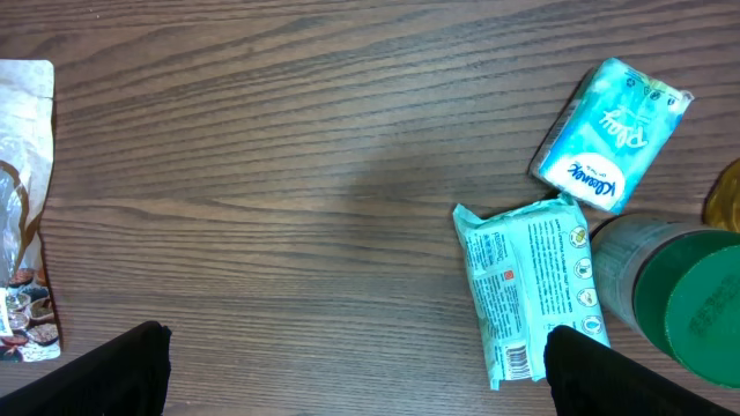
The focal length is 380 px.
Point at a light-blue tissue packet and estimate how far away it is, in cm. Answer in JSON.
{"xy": [611, 136], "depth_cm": 20.6}
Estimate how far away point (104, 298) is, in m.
0.290
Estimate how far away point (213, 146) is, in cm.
26.4
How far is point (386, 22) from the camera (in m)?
0.239
